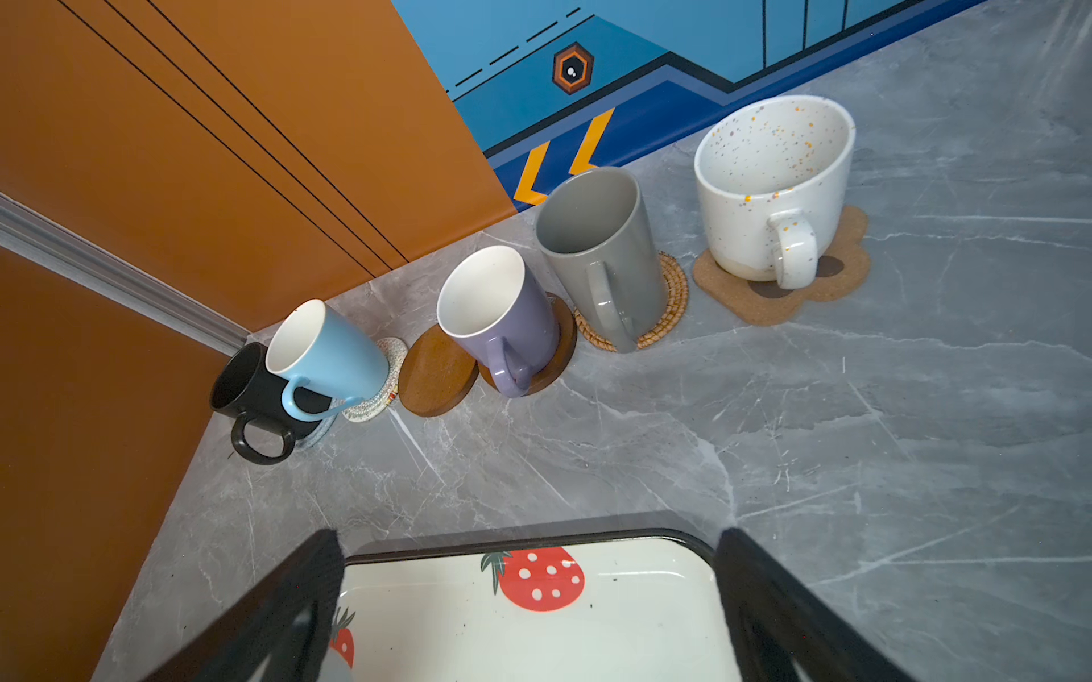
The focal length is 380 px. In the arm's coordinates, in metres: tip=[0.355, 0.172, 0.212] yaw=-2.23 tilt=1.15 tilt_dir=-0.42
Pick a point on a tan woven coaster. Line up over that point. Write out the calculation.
Tan woven coaster: at (673, 304)
Spot straight below the gripper: (676, 593)
Gap right in the picture ~ 0.040 m
Gap up in the picture ~ 0.198 m
Picture right, in the arm's axes = (cos(yaw), sin(yaw)) = (cos(-2.23), sin(-2.23)) = (-0.612, -0.790)
Picture up, in the arm's axes = (-sin(yaw), cos(yaw)) = (0.790, -0.612)
Move = gap right * picture right + gap up * picture up = 0.040 * (-0.612, -0.790) + 0.198 * (0.790, -0.612) = (0.132, -0.153) m
New position = tip + move = (0.355, 0.172) + (0.132, -0.153) = (0.487, 0.019) m
Length of the move = sqrt(0.132**2 + (-0.153)**2) = 0.202 m
Lined up already (within 0.02 m)? 0.202 >= 0.02, so no
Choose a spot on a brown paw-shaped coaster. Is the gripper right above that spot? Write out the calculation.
Brown paw-shaped coaster: at (764, 304)
Spot straight below the gripper: (676, 593)
Gap right in the picture ~ 0.104 m
Gap up in the picture ~ 0.174 m
Picture right, in the arm's axes = (cos(yaw), sin(yaw)) = (cos(-2.23), sin(-2.23)) = (-0.612, -0.790)
Picture up, in the arm's axes = (-sin(yaw), cos(yaw)) = (0.790, -0.612)
Move = gap right * picture right + gap up * picture up = 0.104 * (-0.612, -0.790) + 0.174 * (0.790, -0.612) = (0.074, -0.189) m
New position = tip + move = (0.355, 0.172) + (0.074, -0.189) = (0.429, -0.017) m
Length of the move = sqrt(0.074**2 + (-0.189)**2) = 0.203 m
Lined up (within 0.02 m)? 0.203 >= 0.02, so no
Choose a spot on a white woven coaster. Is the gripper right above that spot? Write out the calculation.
White woven coaster: at (392, 346)
Spot straight below the gripper: (676, 593)
Gap right in the picture ~ -0.297 m
Gap up in the picture ~ 0.257 m
Picture right, in the arm's axes = (cos(yaw), sin(yaw)) = (cos(-2.23), sin(-2.23)) = (-0.612, -0.790)
Picture up, in the arm's axes = (-sin(yaw), cos(yaw)) = (0.790, -0.612)
Move = gap right * picture right + gap up * picture up = -0.297 * (-0.612, -0.790) + 0.257 * (0.790, -0.612) = (0.385, 0.077) m
New position = tip + move = (0.355, 0.172) + (0.385, 0.077) = (0.740, 0.249) m
Length of the move = sqrt(0.385**2 + 0.077**2) = 0.393 m
Lined up (within 0.02 m)? 0.393 >= 0.02, so no
